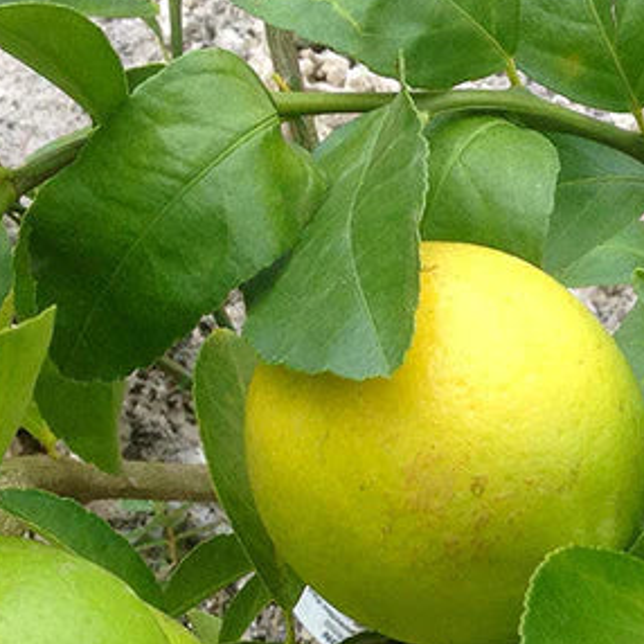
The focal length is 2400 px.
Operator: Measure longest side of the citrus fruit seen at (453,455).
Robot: Best guess, 7.3 cm.
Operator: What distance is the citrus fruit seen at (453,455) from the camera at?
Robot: Approximately 44.2 cm.
